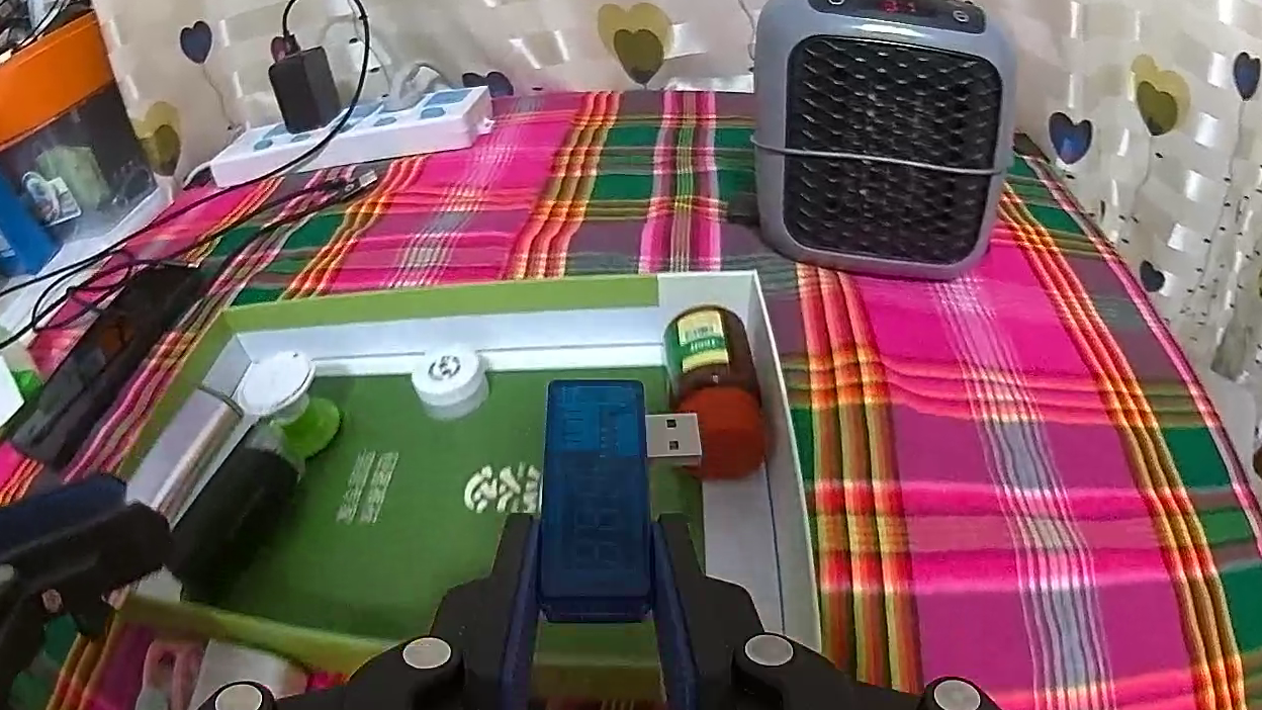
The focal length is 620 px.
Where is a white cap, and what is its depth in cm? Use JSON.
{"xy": [449, 379], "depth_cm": 22.6}
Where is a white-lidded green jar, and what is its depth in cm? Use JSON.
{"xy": [284, 394], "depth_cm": 21.1}
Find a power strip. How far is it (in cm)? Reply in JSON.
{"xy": [356, 127], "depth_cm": 44.0}
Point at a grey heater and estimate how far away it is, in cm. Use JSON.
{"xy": [881, 131], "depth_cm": 22.2}
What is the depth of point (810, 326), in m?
0.254
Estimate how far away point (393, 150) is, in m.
0.437
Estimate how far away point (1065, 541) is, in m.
0.161
